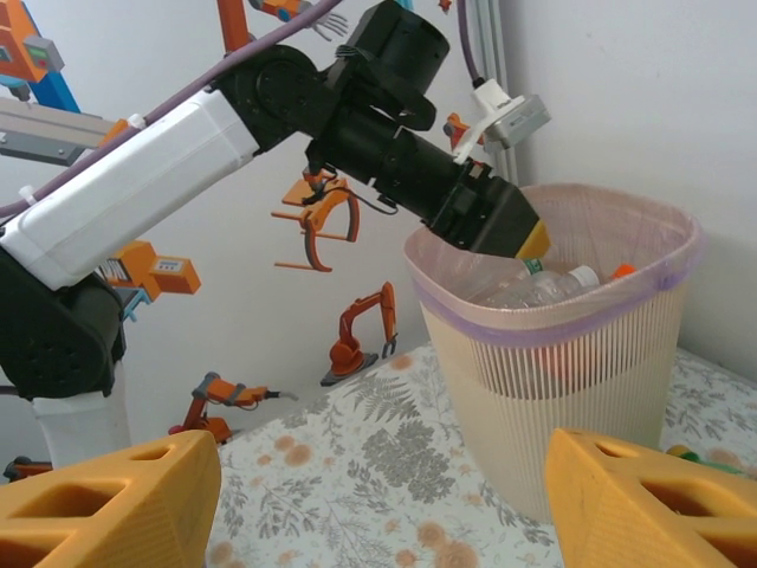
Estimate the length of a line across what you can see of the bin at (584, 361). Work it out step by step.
Physical size ~ 24.0 cm
Edge pixels: (447, 384), (683, 307)
Apparent size = sqrt((683 - 447)**2 + (384 - 307)**2) = 248 px
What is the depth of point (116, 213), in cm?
32.3
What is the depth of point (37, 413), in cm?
35.0
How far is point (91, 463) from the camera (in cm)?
7.6
